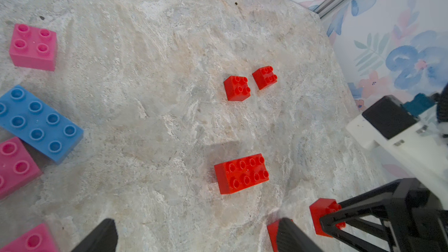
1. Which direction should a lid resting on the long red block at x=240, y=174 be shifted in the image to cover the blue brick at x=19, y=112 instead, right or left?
Left.
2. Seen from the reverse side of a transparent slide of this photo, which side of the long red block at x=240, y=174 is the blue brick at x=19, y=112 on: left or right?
Right.
